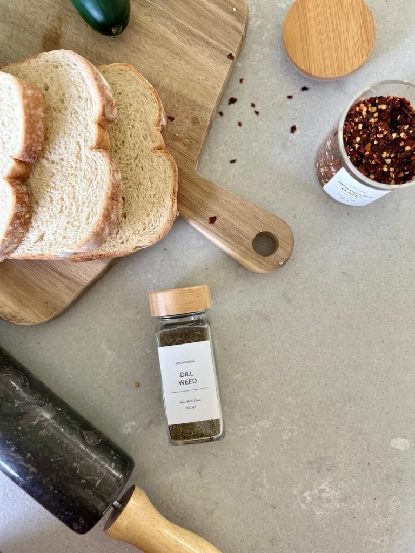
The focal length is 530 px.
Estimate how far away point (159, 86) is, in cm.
37.7
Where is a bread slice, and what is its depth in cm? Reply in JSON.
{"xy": [138, 166], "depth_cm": 36.0}
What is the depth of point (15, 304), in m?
0.38
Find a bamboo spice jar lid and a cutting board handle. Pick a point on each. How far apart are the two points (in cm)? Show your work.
Bamboo spice jar lid: pixel (180, 301), depth ≈ 35.2 cm
Cutting board handle: pixel (233, 223), depth ≈ 37.6 cm
Gap across the image ≈ 6.5 cm
Depth gap = 37.6 - 35.2 = 2.4 cm
Total distance = sqrt(gap across the image^2 + depth gap^2) = sqrt(6.5^2 + 2.4^2) = 6.9 cm
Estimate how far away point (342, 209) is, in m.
0.40
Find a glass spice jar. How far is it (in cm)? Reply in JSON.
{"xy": [187, 365], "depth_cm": 36.2}
